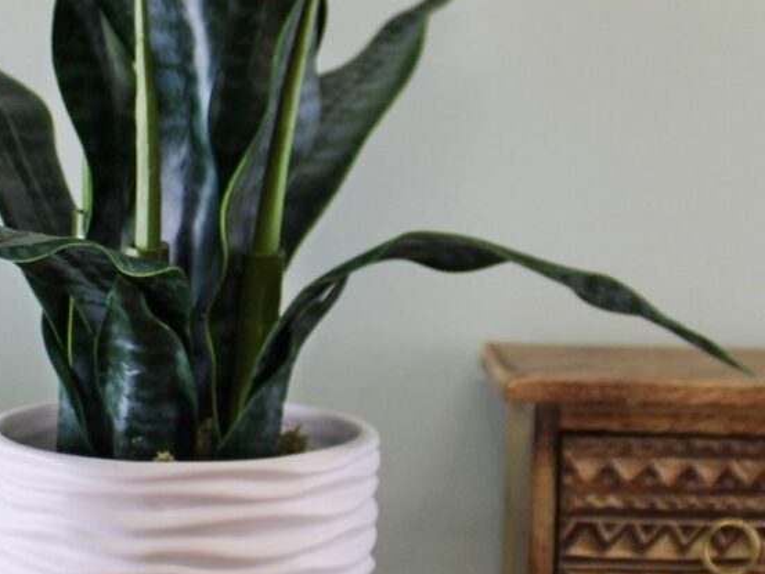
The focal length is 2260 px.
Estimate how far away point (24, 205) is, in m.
0.87
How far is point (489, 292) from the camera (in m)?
1.02
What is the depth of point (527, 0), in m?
1.00
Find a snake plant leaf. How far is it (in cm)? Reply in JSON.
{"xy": [440, 260], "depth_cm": 83.6}
